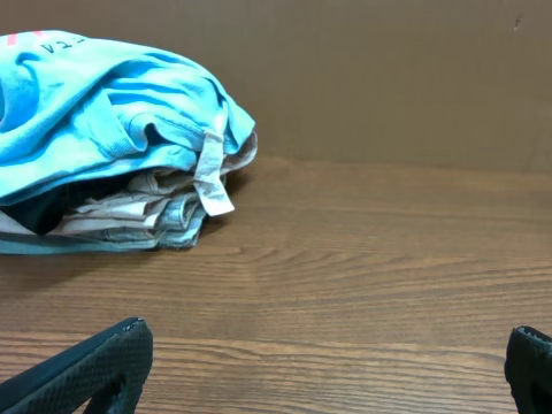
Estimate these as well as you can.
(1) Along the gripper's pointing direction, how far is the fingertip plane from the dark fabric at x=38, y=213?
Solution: 186 millimeters
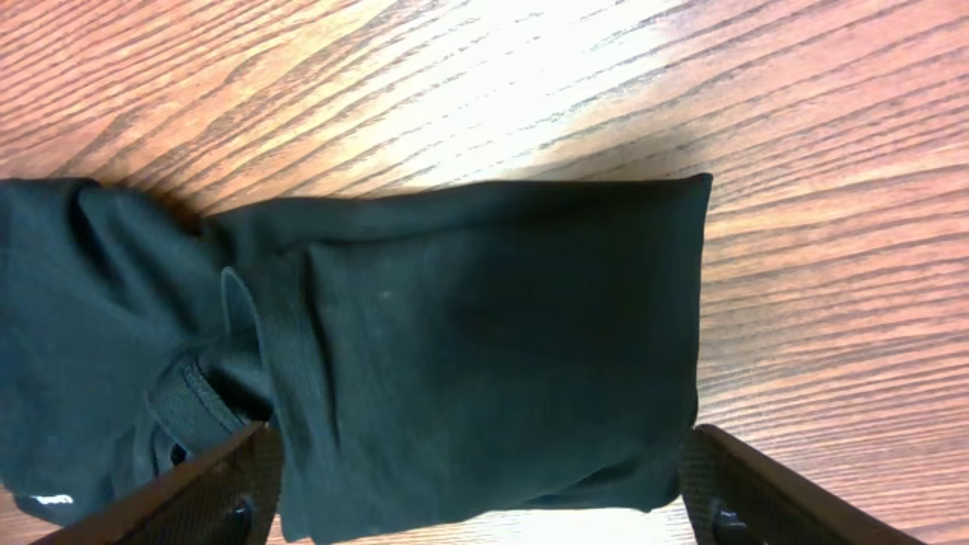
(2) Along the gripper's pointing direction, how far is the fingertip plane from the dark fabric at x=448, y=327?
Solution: 100 millimeters
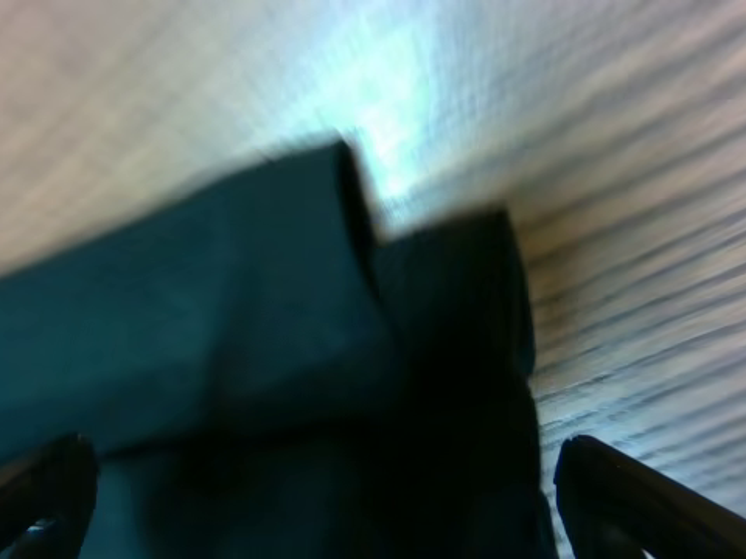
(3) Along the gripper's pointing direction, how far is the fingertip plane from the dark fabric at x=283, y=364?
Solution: 43 millimeters
